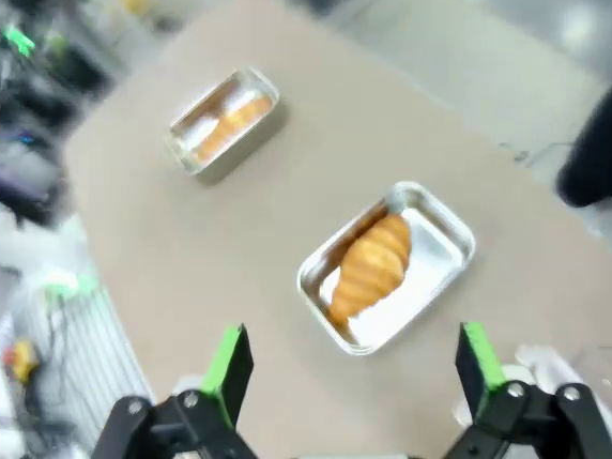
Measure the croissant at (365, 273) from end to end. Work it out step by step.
Real size: about 12.3 cm
Edge pixels: (330, 304), (409, 235)
Apparent size = sqrt((409 - 330)^2 + (304 - 235)^2) = 105 px
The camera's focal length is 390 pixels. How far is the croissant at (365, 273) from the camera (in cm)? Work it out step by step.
Distance = focal length * real size / apparent size = 390 * 12.3 / 105 = 45.7 cm
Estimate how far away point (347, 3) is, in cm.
194.2
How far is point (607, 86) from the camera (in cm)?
136.3
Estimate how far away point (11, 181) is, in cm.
175.3
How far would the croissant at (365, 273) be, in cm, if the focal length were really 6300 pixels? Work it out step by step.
Distance = focal length * real size / apparent size = 6300 * 12.3 / 105 = 738.0 cm
